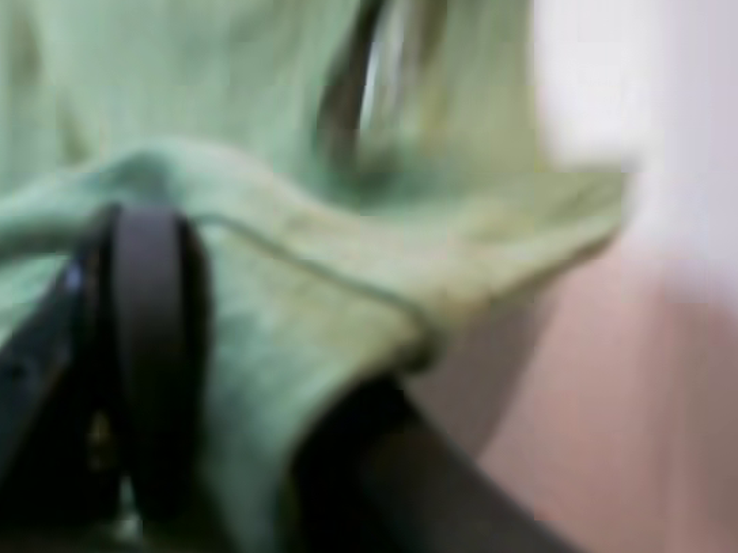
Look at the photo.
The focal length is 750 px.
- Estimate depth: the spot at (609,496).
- Looks like 23.0cm.
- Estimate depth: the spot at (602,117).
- Looks like 26.7cm.
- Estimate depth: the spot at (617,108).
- Looks like 26.7cm.
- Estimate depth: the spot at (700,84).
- Looks like 26.7cm.
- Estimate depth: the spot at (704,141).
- Looks like 26.2cm.
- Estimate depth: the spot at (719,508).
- Looks like 22.8cm.
